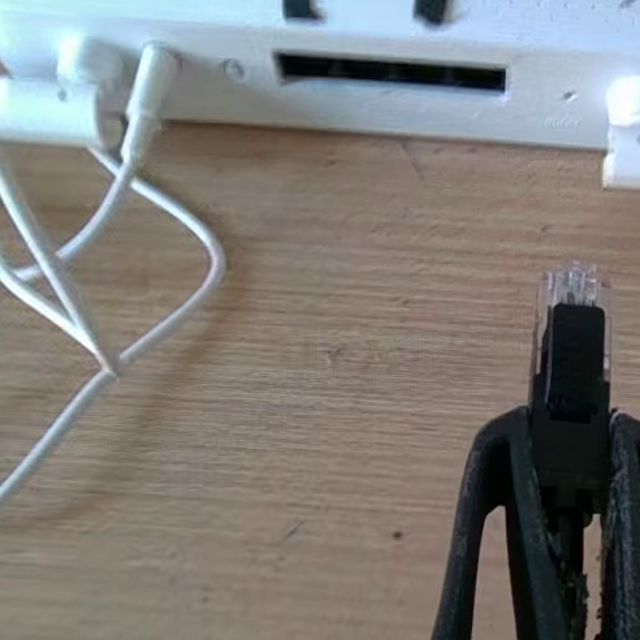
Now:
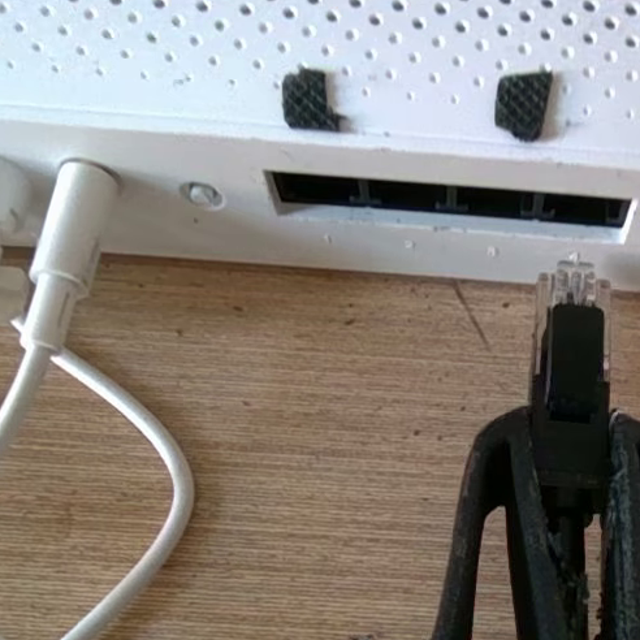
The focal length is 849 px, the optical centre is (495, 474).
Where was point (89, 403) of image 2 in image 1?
[157, 212]
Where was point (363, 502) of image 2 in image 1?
[336, 272]
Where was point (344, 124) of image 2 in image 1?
[321, 15]
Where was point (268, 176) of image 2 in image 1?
[275, 55]
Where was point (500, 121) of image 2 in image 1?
[419, 12]
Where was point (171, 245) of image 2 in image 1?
[212, 110]
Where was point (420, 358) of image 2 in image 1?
[377, 185]
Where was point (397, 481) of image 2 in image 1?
[359, 260]
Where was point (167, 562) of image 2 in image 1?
[209, 307]
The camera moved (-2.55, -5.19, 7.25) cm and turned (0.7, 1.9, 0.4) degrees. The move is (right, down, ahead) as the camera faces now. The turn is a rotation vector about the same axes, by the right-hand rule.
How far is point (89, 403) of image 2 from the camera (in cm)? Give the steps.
In image 1: (157, 212)
Lens distortion: small
Corrected for the turn = (157, 212) rotated by (-0.7, -1.9, -0.4) degrees = (123, 222)
Shift in y = 222 - 403 = -181 px
Pixels from centre = 222 - 474 = -252 px
Depth = (focal length × move down - pixels from centre × move ahead) / shift = (849 × (-5.19) - (-252) × 7.25) / (-181) = (-4406.31 - (-1827)) / (-181) = -2579.31 / (-181) = 14.3 cm
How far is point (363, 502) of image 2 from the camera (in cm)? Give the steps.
In image 1: (336, 272)
Lens distortion: small
Corrected for the turn = (336, 272) rotated by (-0.7, -1.9, -0.4) degrees = (306, 283)
Shift in y = 283 - 502 = -219 px
Pixels from centre = 283 - 474 = -191 px
Depth = (focal length × move down - pixels from centre × move ahead) / shift = (849 × (-5.19) - (-191) × 7.25) / (-219) = (-4406.31 - (-1384.75)) / (-219) = -3021.56 / (-219) = 13.8 cm
